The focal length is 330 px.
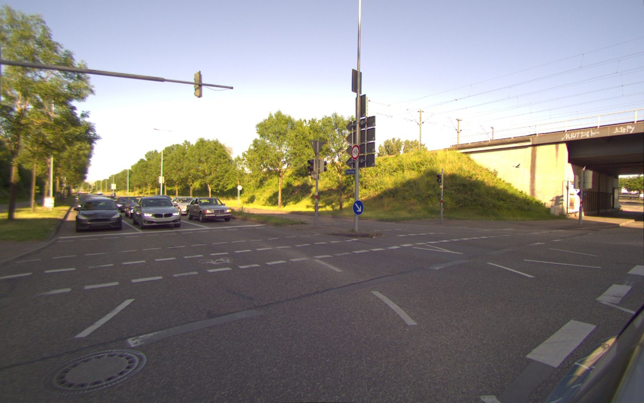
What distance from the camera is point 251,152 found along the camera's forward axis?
36397 millimetres

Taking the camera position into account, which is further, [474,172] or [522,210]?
[474,172]

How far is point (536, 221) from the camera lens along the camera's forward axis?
22274 mm

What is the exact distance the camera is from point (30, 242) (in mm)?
11332

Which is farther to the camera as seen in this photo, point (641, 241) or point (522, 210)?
point (522, 210)

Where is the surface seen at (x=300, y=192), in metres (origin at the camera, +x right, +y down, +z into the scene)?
(-2.54, -0.77, 48.19)

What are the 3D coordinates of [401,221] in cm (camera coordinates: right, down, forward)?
(547, 150, 2164)

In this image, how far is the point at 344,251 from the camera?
9.22 m

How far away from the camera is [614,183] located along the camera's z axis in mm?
42712

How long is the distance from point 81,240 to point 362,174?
108ft

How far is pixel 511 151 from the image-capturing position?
3125 centimetres

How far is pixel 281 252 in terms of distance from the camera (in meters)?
9.08

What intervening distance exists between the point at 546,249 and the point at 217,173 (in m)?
49.6

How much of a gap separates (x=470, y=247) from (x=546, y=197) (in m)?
24.3

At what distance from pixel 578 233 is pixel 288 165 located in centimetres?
2504

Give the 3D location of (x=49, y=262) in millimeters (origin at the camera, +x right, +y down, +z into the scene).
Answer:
(-6384, 1476, 7914)

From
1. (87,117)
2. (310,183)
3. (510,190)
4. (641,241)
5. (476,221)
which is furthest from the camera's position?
(310,183)

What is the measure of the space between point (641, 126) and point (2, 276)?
113 feet

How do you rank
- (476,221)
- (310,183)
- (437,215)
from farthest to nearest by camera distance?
(310,183), (437,215), (476,221)

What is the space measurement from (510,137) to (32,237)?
35.8 metres

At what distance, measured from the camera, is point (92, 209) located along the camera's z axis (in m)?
15.2

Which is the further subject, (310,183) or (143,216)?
(310,183)

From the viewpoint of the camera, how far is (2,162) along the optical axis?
2575 inches
